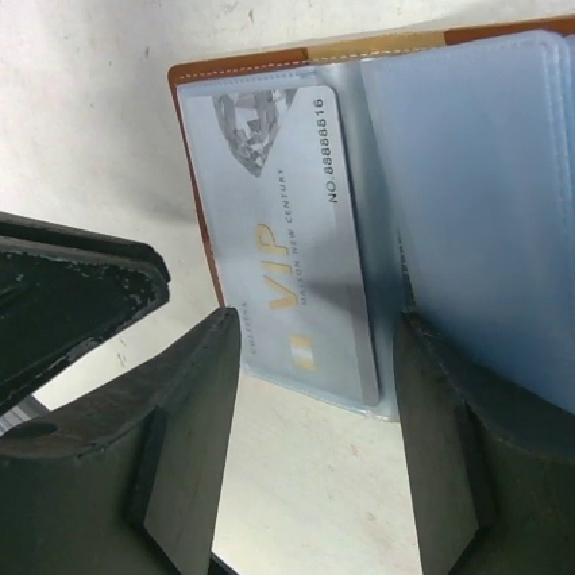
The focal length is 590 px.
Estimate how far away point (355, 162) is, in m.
0.135
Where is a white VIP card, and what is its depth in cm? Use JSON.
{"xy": [262, 123], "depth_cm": 14.8}
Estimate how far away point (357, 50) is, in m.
0.134
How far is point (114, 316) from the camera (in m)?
0.164
